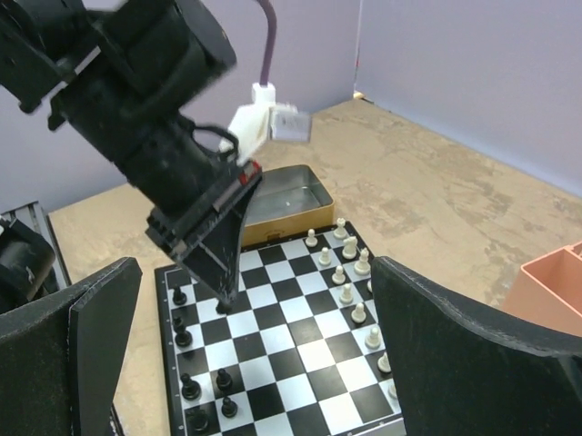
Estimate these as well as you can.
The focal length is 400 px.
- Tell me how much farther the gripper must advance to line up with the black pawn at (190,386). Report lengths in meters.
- Roughly 0.035 m.
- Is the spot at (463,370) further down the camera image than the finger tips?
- Yes.
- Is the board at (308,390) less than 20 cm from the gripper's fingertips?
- No.
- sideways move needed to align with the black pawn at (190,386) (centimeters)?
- Left by 6.5 cm.
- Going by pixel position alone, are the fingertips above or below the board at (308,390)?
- Above.
